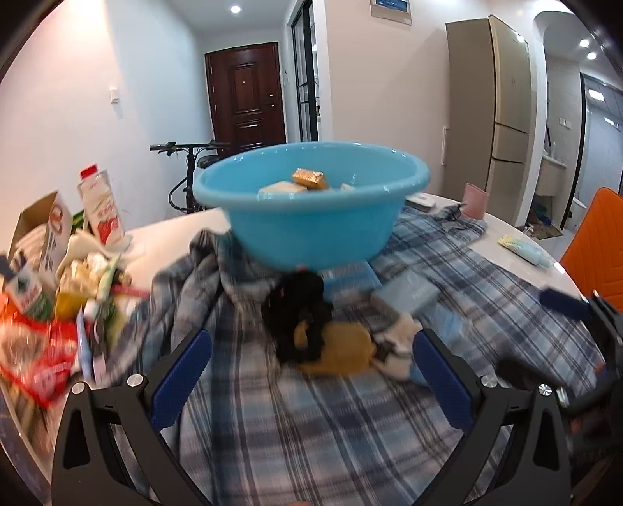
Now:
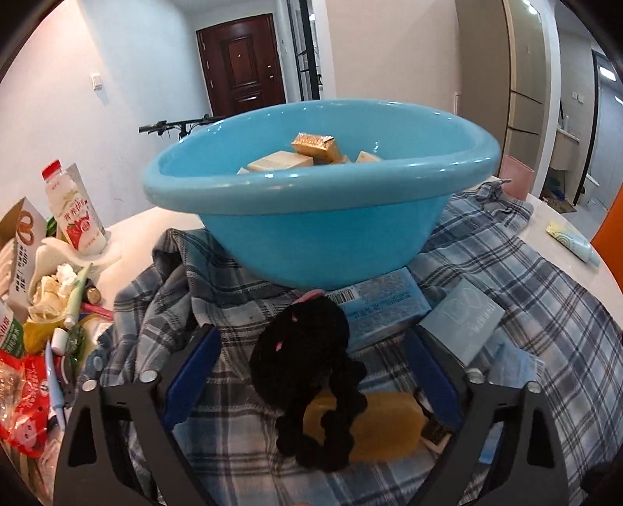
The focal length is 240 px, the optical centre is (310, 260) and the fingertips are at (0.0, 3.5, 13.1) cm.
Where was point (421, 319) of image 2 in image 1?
[374, 290]
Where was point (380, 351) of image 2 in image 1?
[347, 313]
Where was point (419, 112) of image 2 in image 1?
[382, 151]
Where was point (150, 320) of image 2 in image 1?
[190, 286]
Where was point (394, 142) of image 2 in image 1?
[365, 174]
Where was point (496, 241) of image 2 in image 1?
[445, 248]
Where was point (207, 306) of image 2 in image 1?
[231, 279]
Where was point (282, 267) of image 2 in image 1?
[282, 256]
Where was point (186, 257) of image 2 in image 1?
[217, 247]
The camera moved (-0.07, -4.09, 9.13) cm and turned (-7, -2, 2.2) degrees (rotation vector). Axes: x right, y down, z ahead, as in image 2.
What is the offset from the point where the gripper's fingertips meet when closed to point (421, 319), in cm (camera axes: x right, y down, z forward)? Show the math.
In image 1: (374, 290)
Lens distortion: too large to triangulate
Estimated depth ≈ 14.8 cm
Right of the camera ≈ 7.6 cm
Down from the camera ≈ 4.1 cm
From the fingertips = (right, down, depth) − fingertips = (7.6, 4.1, 14.8) − (0.0, 3.5, 13.1) = (7.6, 0.6, 1.7) cm
Would the fingertips close on that exact spot? no
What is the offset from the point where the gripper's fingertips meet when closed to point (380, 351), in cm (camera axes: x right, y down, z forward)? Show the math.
In image 1: (347, 313)
Lens distortion: too large to triangulate
Estimated depth ≈ 15.0 cm
Right of the camera ≈ 4.8 cm
Down from the camera ≈ 6.2 cm
From the fingertips = (right, down, depth) − fingertips = (4.8, 6.2, 15.0) − (0.0, 3.5, 13.1) = (4.8, 2.7, 1.9) cm
Would the fingertips close on that exact spot? no
